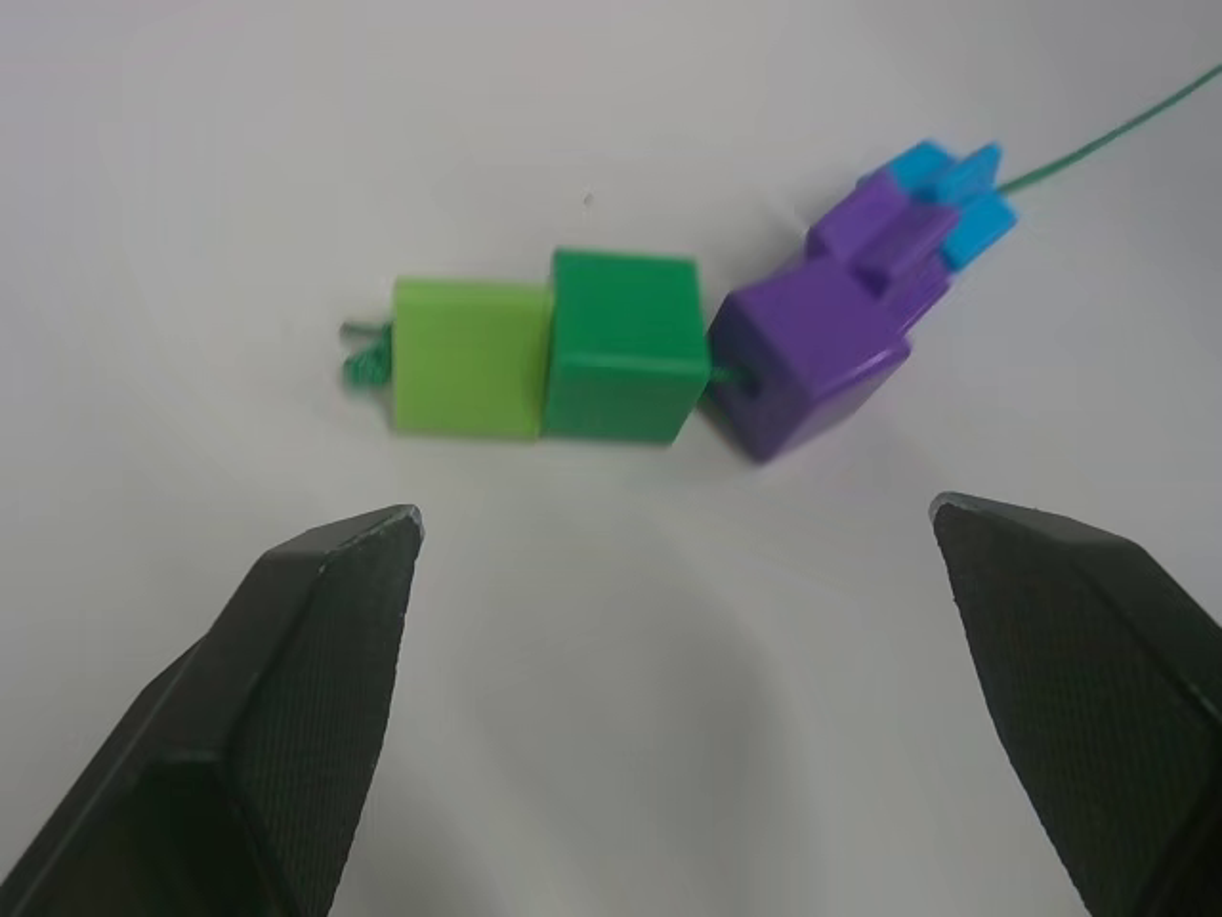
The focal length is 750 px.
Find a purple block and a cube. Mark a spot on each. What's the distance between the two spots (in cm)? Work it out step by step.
Purple block: pixel (812, 344), depth ≈ 15.2 cm
Cube: pixel (631, 352), depth ≈ 14.5 cm
Difference in the image plane ≈ 3.7 cm
Depth difference = 15.2 - 14.5 = 0.7 cm
Straight-line distance = √(difference in the image plane² + depth difference²) = √(3.7² + 0.7²) = 3.8 cm
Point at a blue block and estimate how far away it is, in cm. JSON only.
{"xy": [986, 218], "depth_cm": 19.0}
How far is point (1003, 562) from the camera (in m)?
0.085
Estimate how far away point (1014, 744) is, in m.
0.083
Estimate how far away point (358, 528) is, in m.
0.088
